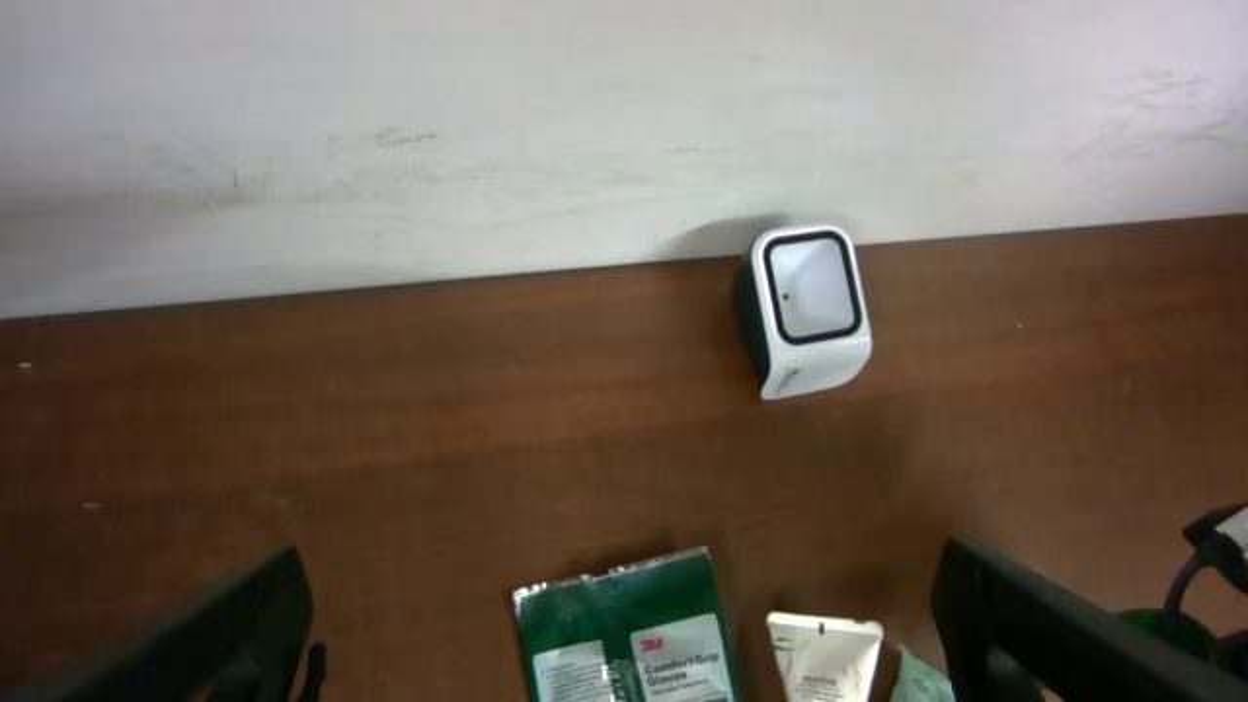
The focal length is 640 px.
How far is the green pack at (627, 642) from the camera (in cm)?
44.0
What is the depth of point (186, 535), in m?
0.445
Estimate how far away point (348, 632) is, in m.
0.434
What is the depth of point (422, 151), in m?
0.401
